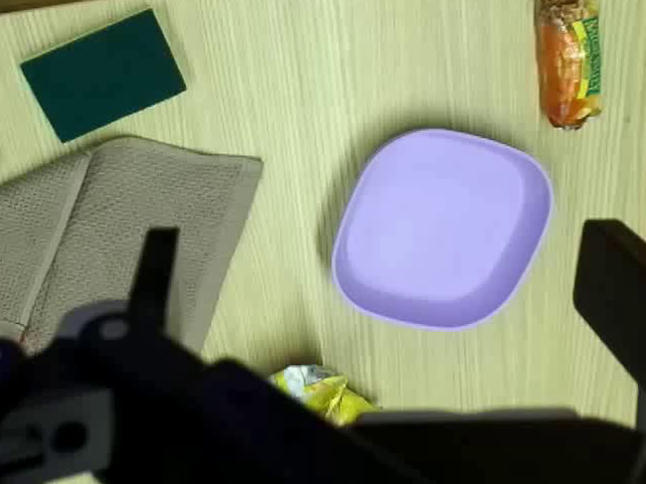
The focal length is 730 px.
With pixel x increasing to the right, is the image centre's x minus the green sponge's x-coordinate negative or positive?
positive
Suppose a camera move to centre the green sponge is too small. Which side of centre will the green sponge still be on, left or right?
left
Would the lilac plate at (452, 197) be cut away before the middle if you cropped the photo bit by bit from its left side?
no
